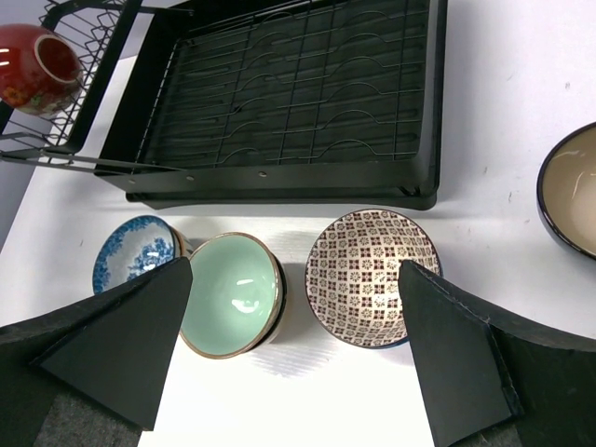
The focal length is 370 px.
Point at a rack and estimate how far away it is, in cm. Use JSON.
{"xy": [288, 102], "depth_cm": 48.1}
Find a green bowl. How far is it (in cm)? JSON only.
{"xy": [232, 293], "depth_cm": 39.1}
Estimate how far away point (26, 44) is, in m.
0.440
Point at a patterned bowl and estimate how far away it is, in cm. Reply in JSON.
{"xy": [372, 274], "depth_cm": 35.7}
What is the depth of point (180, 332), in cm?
35.6
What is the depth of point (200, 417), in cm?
40.3
